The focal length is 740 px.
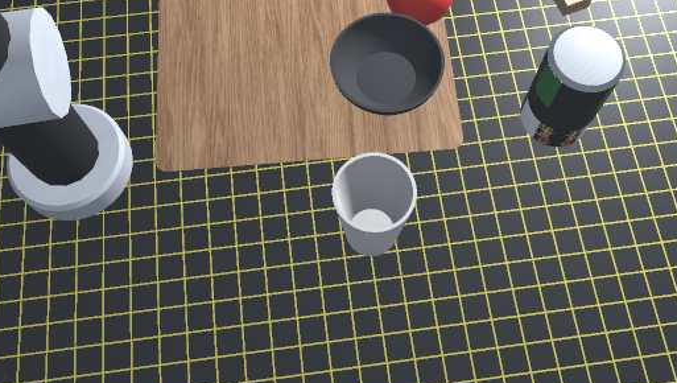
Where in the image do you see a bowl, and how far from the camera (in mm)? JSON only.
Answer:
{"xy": [387, 64], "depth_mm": 751}

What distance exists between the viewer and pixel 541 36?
30.09 inches

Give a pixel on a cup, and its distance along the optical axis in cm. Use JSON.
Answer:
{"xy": [374, 201], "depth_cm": 68.2}

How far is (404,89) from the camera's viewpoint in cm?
74.0

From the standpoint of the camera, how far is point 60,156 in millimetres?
630

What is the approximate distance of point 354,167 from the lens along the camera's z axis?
61.3 centimetres

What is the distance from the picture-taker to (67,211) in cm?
67.8

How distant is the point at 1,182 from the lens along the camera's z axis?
28.28 inches

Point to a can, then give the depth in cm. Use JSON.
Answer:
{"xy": [572, 85], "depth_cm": 61.0}
